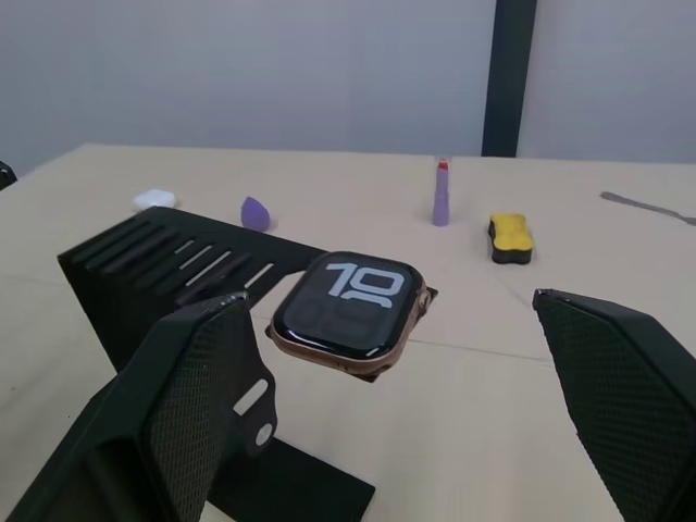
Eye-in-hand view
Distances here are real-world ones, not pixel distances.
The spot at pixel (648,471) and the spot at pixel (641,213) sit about 47.6cm from each other.
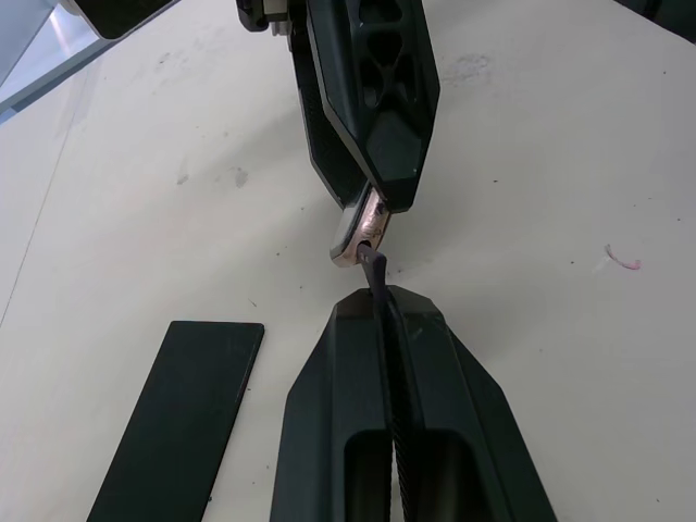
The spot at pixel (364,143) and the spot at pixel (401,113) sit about 1.2cm from each other.
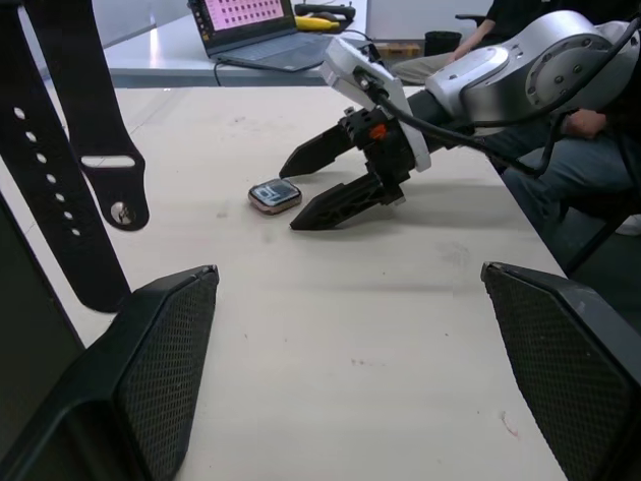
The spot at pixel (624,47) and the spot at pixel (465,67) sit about 10.1cm from each other.
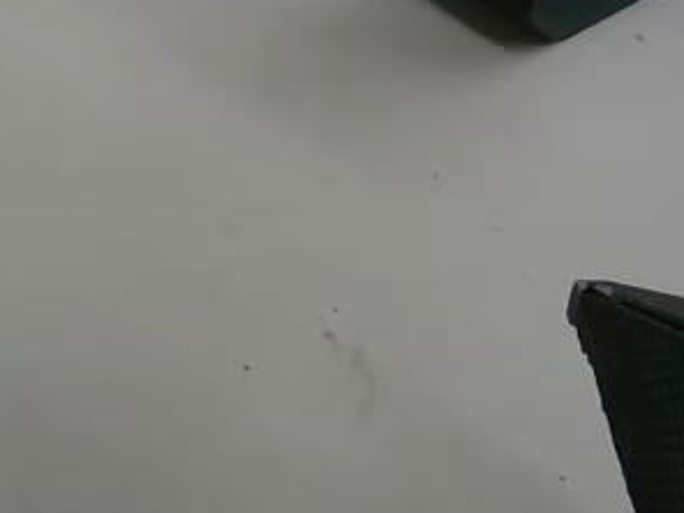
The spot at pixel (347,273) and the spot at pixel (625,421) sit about 10.6cm from each other.
